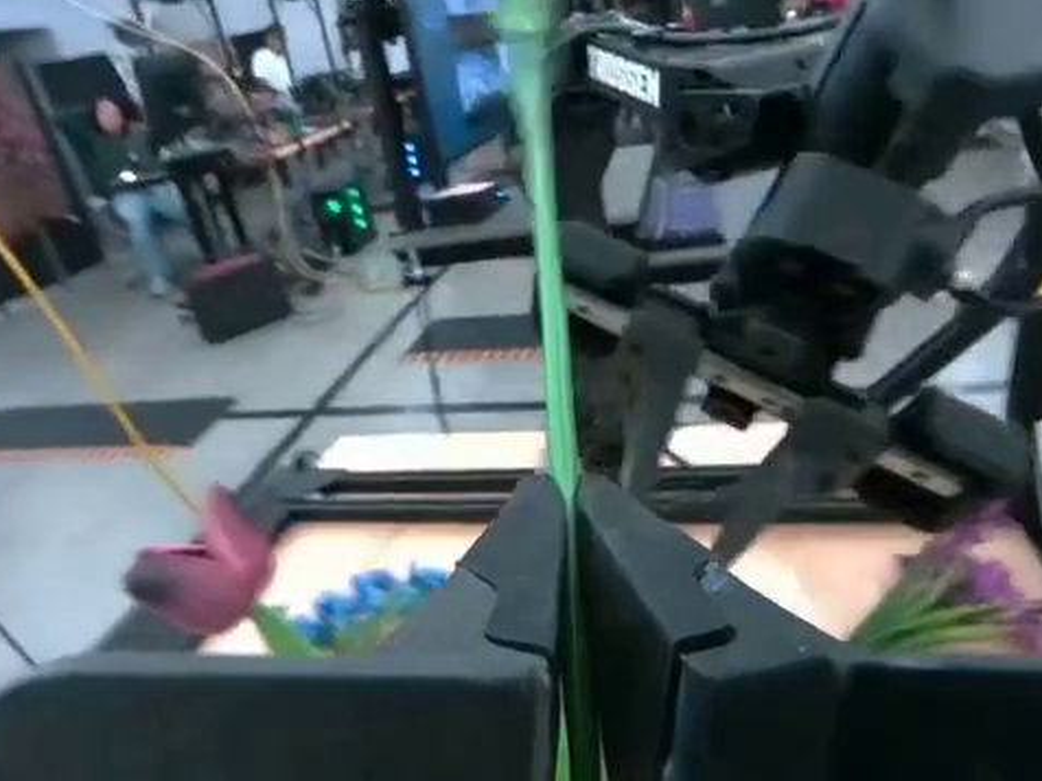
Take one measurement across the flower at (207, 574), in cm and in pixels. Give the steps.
Real size ≈ 3.6 cm
Opposite edges: (182, 545), (246, 618)
Size in the image = √((246 - 182)² + (618 - 545)²) = 97 px
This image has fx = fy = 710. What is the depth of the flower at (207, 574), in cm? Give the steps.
Distance from the camera = focal length · real size / size in the image = 710 · 3.6 / 97 = 26.4 cm
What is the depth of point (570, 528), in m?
0.09
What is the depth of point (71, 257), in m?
5.29
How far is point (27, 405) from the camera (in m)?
3.81
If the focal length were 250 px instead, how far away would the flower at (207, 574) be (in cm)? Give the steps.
Distance from the camera = focal length · real size / size in the image = 250 · 3.6 / 97 = 9.3 cm
